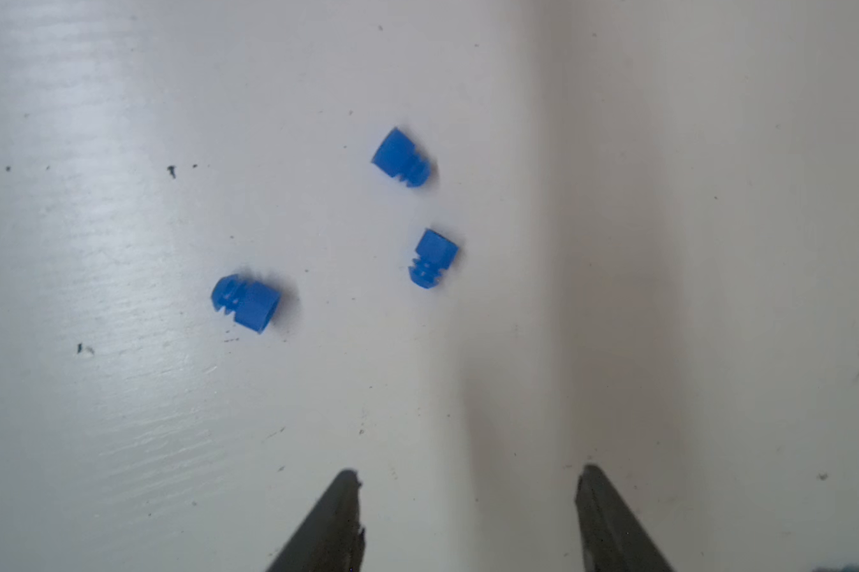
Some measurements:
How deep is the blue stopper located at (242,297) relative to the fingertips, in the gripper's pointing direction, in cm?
7.0 cm
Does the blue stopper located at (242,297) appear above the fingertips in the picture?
yes
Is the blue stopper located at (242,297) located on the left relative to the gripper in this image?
yes
